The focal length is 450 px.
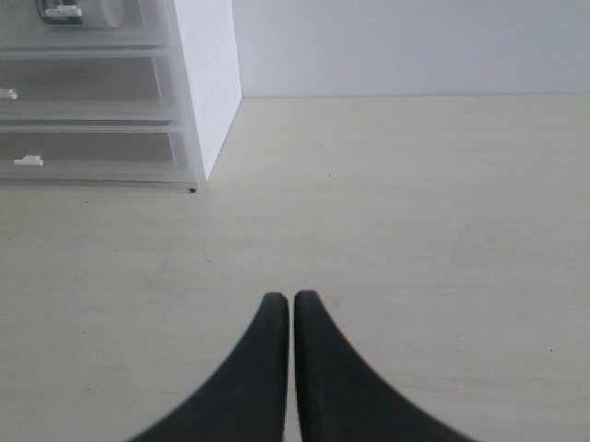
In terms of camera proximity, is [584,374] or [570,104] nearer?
[584,374]

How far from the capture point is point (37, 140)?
1.554 ft

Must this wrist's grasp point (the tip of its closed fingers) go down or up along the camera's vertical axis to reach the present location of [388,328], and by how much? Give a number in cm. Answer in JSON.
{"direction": "down", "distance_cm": 6.1}

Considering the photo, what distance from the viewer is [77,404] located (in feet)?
0.96

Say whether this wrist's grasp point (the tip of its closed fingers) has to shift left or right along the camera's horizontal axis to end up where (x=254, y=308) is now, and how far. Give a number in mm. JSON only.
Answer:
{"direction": "left", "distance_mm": 29}

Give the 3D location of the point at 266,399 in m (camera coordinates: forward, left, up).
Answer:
(0.070, 0.004, -0.030)

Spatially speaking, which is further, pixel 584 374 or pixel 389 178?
pixel 389 178

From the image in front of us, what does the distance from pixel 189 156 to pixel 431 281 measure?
26.7 cm

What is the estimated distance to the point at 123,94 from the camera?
44.5 cm

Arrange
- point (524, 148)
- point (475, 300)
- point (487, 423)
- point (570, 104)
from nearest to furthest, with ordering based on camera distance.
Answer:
point (487, 423), point (475, 300), point (524, 148), point (570, 104)

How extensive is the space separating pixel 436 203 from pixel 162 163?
0.936ft

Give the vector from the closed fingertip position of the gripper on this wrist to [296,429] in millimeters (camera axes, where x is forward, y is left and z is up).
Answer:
(153, -2, -104)

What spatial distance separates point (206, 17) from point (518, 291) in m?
0.40

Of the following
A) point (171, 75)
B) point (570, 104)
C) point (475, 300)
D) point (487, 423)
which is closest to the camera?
point (487, 423)

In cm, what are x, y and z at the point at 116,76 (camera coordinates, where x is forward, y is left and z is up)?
(43.4, 16.8, 11.9)

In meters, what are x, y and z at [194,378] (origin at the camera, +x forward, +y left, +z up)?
(0.305, 0.066, -0.118)

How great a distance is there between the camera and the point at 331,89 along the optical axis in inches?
26.31

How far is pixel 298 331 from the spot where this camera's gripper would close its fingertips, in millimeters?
25

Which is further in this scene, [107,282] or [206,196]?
[206,196]

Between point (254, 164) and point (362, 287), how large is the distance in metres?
0.22

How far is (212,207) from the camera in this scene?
462mm

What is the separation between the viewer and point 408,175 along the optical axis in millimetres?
498

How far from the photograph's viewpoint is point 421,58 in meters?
0.63

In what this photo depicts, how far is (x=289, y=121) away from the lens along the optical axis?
620 mm

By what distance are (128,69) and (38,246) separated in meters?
0.18

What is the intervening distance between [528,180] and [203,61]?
0.36 meters

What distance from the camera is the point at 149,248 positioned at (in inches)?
16.31
